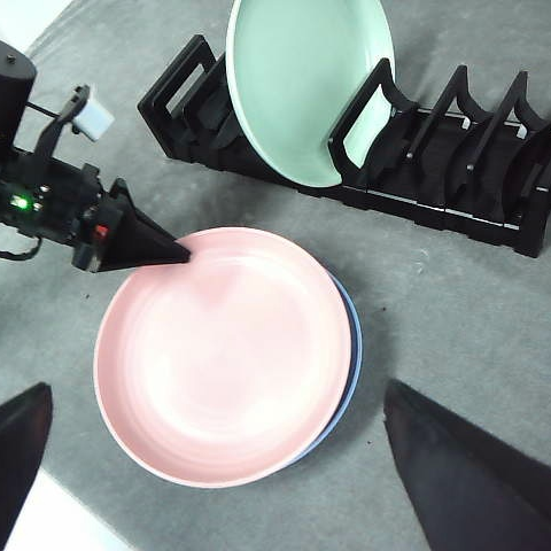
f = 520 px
- Where do I need to move, side to side and up and down, to be pointing at the black stand at 480,175? Round it.
- 20 cm right, then 0 cm up
- In which lateral direction, left or right, does the green plate at 302,56 sit relative to the gripper?
- Right
- Check whether the pink plate at 223,355 sits less than 80 cm away from the jaw tips.
- Yes
- Tell me how much farther the gripper must advance to line up with the black stand at 480,175. Round it.
- 28 cm
- How far up or down in the gripper frame must the TCP shift to be aligned with the green plate at 302,56? Round it.
- 8 cm up
